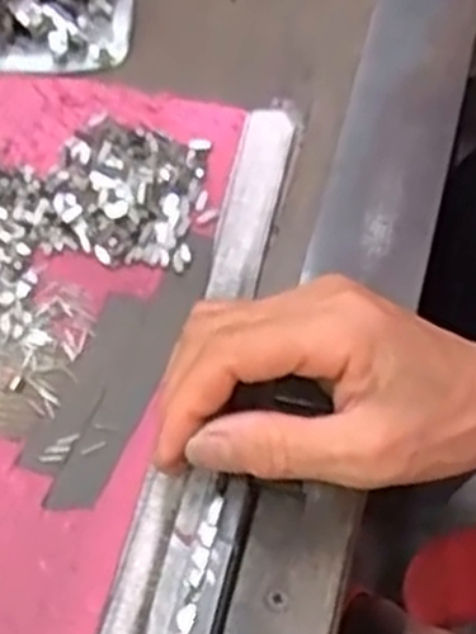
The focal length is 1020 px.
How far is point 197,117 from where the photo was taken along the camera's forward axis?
1.464ft

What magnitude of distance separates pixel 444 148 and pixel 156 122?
0.125m

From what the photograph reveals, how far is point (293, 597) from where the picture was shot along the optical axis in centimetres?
36.5

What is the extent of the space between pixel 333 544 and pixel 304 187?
0.156 metres

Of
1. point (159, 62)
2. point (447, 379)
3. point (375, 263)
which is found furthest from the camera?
point (159, 62)

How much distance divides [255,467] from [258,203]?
134mm

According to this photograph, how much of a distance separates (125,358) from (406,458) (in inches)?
4.96

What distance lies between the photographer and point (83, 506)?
1.229 ft

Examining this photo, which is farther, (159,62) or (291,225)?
(159,62)

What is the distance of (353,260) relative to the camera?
423mm

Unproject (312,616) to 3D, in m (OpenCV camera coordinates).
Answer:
(0.027, 0.108, 0.361)

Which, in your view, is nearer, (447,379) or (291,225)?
(447,379)

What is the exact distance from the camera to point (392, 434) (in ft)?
1.064

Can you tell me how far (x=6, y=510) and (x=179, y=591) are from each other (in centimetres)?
7.7

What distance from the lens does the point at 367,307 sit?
32.8cm

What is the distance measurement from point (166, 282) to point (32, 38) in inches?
5.61

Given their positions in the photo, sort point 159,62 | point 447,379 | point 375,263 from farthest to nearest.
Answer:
point 159,62
point 375,263
point 447,379

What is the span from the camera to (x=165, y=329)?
404 mm

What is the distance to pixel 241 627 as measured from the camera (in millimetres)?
363

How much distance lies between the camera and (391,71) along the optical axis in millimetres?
452

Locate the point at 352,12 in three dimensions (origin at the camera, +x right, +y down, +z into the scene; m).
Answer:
(0.054, -0.142, 0.477)

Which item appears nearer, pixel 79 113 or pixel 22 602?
pixel 22 602

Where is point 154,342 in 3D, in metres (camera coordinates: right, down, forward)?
(-0.033, 0.010, 0.401)
